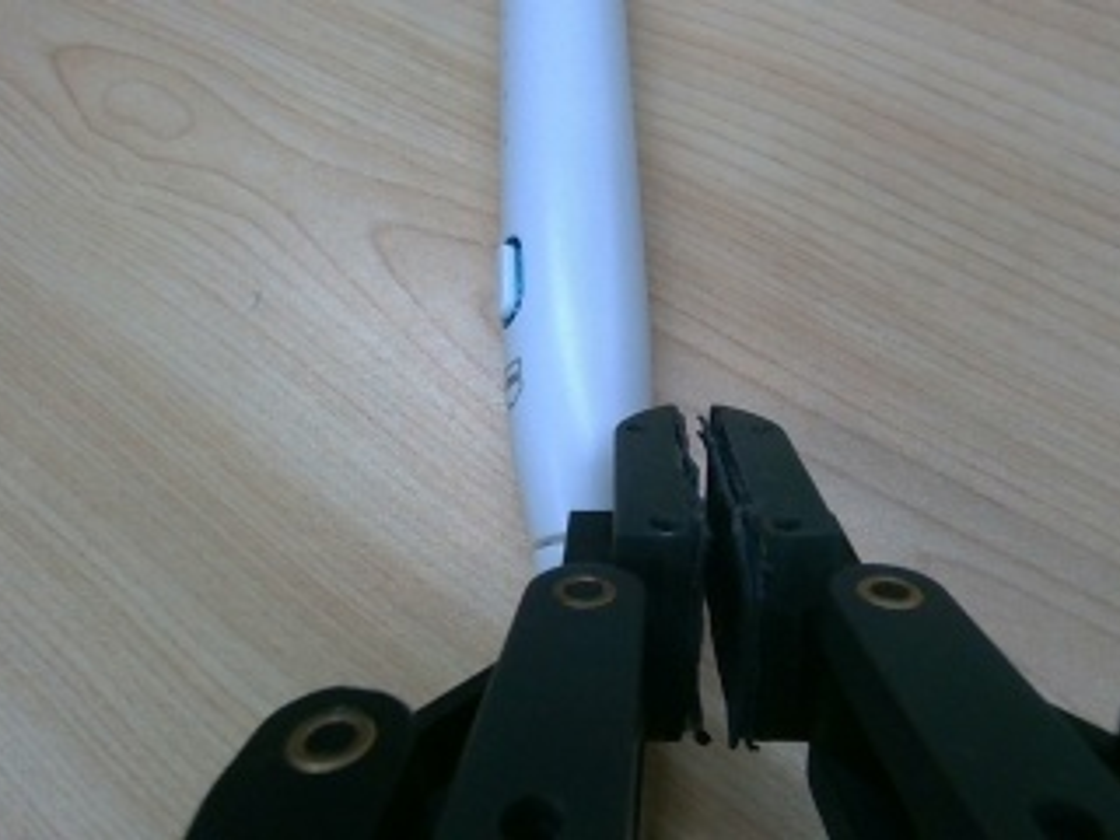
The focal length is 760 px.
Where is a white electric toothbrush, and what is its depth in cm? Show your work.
Position in the image: (575, 309)
Edge pixels: (500, 286), (643, 279)
Size in the image = sqrt((643 - 500)^2 + (286 - 279)^2) = 143 px
Real size: about 2.5 cm
Depth = focal length * real size / size in the image = 760 * 2.5 / 143 = 13.3 cm
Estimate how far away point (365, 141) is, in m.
0.160
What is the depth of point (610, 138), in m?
0.138
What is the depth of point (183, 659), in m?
0.124
